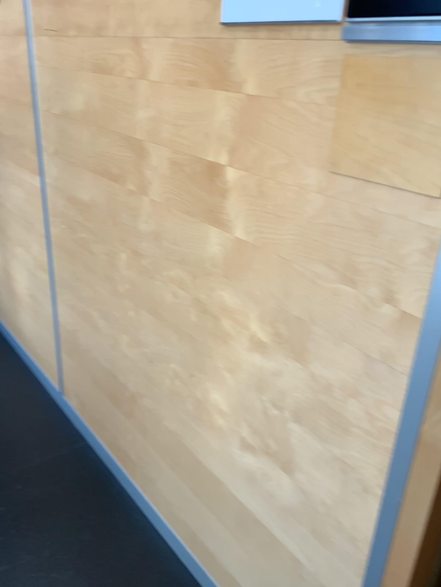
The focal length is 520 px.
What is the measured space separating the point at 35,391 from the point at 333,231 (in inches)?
80.2

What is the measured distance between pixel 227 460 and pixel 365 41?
104 cm

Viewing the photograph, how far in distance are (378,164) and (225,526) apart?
1114 mm

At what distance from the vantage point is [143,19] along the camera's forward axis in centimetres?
123

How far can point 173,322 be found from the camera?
4.79 ft

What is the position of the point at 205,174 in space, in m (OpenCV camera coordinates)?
(-0.03, -0.27, 1.17)

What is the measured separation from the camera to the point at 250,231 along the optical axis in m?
1.10

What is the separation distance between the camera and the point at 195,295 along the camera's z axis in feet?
4.36

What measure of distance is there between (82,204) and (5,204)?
1.03 meters

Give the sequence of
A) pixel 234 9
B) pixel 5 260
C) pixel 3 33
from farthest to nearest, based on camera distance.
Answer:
pixel 5 260, pixel 3 33, pixel 234 9

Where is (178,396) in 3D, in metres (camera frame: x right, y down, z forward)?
(-0.12, 0.30, 1.54)

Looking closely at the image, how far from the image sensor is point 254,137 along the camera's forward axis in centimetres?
102

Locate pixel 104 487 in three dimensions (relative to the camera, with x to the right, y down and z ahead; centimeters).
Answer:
(-44, 74, 201)

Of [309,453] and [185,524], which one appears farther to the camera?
[185,524]

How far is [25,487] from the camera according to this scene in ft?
6.51

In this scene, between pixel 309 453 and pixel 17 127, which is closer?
pixel 309 453

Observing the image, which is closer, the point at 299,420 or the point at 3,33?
the point at 299,420

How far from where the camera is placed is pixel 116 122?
1480mm

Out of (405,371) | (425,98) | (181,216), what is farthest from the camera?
(181,216)

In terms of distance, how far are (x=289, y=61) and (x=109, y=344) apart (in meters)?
1.25

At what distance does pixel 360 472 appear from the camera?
3.24 ft

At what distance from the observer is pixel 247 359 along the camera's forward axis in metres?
1.20

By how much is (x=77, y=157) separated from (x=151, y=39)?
615 millimetres
